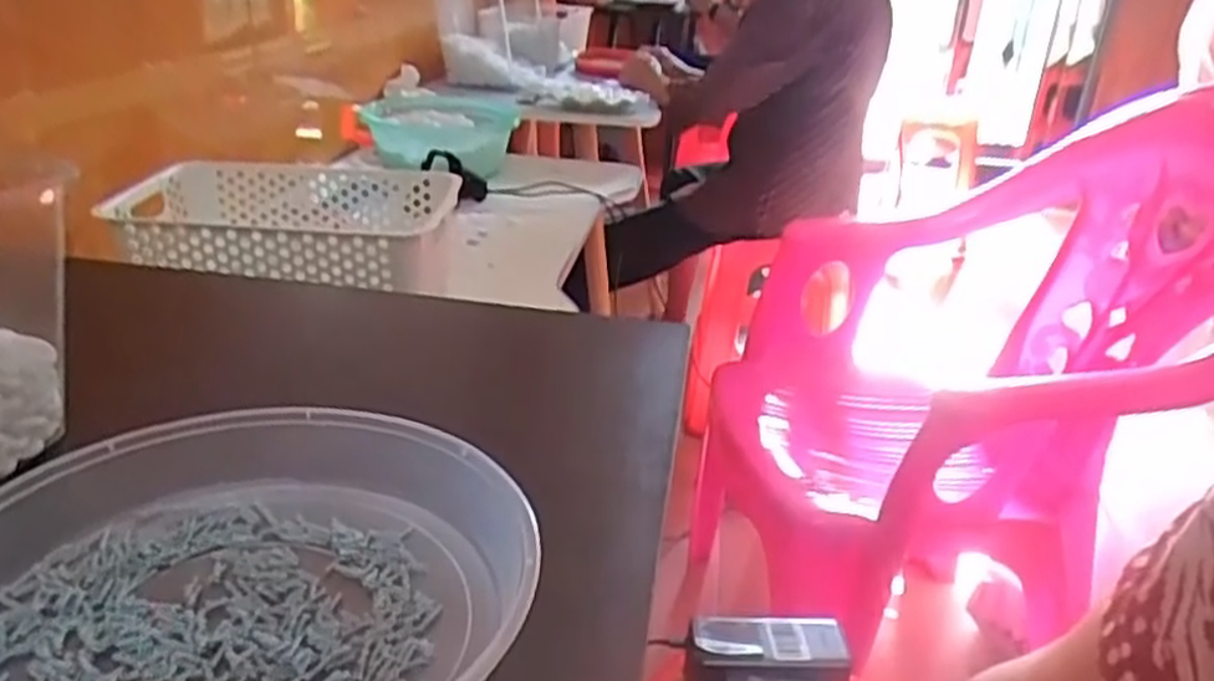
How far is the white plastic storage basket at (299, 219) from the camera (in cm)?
90.9
